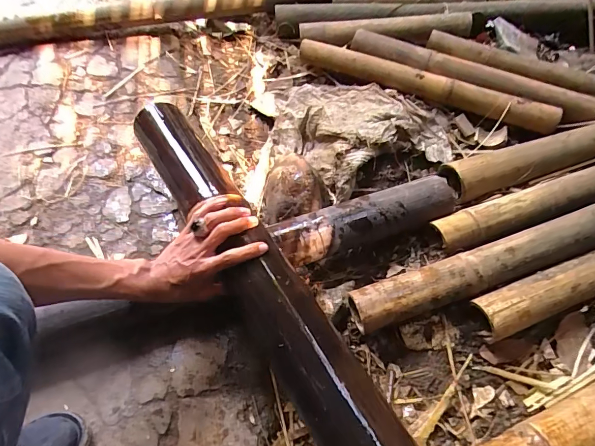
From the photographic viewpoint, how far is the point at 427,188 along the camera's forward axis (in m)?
0.656

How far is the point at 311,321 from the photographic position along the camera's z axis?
446 millimetres

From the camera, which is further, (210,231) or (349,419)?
(210,231)

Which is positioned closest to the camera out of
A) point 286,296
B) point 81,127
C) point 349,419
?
point 349,419

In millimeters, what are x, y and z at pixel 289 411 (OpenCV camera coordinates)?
(-12, 276, 570)

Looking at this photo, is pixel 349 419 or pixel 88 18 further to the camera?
pixel 88 18

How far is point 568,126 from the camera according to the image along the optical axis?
2.589ft

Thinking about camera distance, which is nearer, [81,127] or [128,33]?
[81,127]

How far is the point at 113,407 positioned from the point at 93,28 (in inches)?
35.16

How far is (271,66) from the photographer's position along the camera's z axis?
971 millimetres

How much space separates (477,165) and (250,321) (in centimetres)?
48.6

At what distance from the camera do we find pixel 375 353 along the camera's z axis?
0.618 meters

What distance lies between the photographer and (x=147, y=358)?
58.4cm

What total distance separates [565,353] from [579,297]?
0.088 m

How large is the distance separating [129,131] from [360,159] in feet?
1.652

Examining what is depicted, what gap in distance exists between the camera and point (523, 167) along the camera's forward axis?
0.717 metres

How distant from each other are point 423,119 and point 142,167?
581 mm

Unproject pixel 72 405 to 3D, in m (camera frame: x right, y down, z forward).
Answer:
(-0.317, 0.257, 0.548)

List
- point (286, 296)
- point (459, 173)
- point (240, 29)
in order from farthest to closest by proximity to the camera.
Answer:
point (240, 29) > point (459, 173) > point (286, 296)

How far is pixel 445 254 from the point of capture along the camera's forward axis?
645 millimetres

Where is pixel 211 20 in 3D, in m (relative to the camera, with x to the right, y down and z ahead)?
(-0.230, -0.543, 1.030)

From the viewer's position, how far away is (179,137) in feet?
2.049

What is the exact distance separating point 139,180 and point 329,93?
451mm
